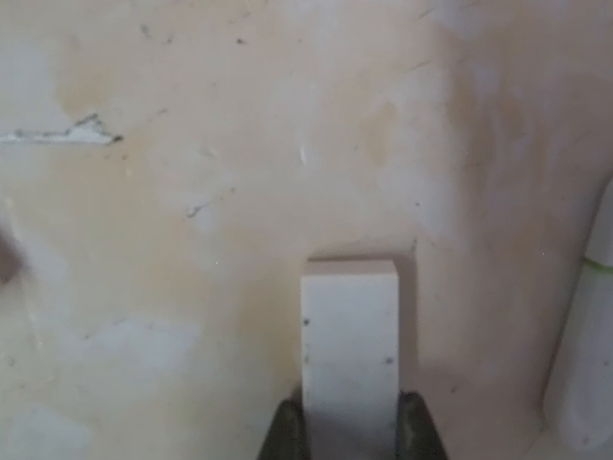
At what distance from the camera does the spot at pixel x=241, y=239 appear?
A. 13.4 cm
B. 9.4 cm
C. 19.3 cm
B
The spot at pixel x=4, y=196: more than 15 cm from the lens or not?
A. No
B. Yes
A
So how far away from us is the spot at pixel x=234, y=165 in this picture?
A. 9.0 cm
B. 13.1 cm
A
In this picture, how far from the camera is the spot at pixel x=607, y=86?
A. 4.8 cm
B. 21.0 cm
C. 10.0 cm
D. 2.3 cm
C
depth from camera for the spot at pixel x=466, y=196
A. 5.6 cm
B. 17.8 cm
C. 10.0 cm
C
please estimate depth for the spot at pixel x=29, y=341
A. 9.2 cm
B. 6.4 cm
A
